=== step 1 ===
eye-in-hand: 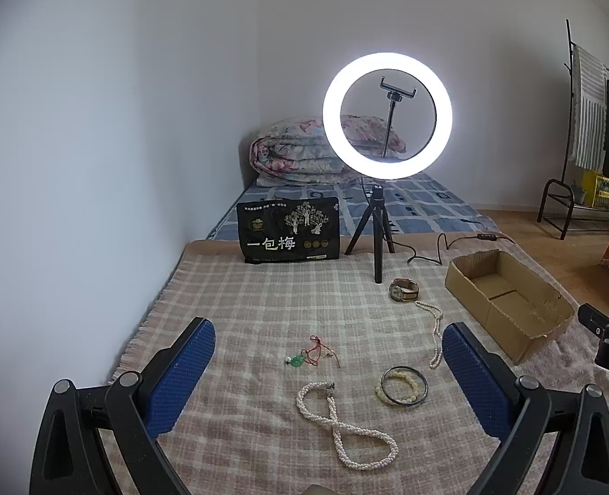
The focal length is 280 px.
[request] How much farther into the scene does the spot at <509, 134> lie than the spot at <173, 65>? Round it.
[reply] 97 centimeters
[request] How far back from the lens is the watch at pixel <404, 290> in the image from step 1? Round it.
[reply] 54 centimeters
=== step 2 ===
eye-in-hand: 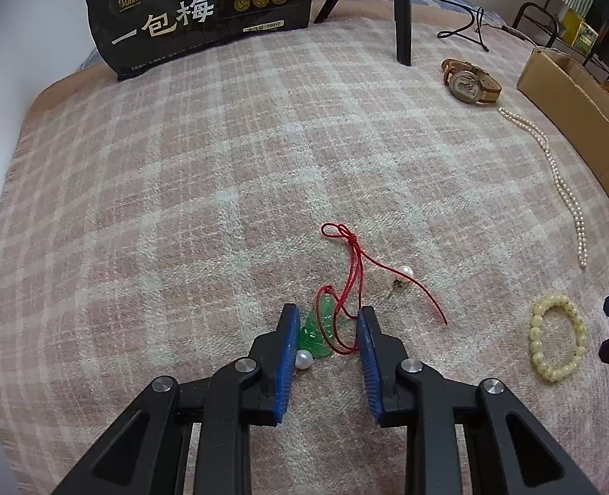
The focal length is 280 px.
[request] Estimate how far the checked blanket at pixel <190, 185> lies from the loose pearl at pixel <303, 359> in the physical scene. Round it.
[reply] 12 centimeters
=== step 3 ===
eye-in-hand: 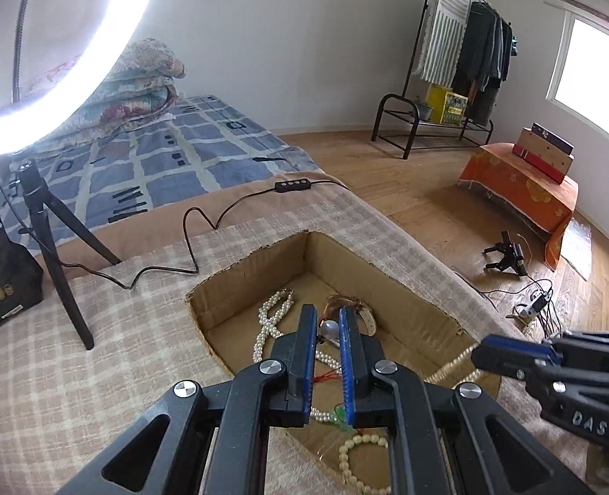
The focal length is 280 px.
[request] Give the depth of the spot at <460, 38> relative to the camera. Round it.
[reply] 132 centimeters
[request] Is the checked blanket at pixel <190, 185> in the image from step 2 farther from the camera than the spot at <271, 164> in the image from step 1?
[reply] no
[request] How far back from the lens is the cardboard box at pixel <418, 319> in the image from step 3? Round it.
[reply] 26 centimeters
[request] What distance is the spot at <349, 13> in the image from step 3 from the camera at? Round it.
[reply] 127 centimeters
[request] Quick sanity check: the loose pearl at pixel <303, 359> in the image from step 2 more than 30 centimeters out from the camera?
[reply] no
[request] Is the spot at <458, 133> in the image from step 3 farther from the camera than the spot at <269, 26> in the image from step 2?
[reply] yes
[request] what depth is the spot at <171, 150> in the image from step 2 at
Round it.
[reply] 16 centimeters
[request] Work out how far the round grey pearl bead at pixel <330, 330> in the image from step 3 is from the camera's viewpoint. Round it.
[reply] 27 centimeters
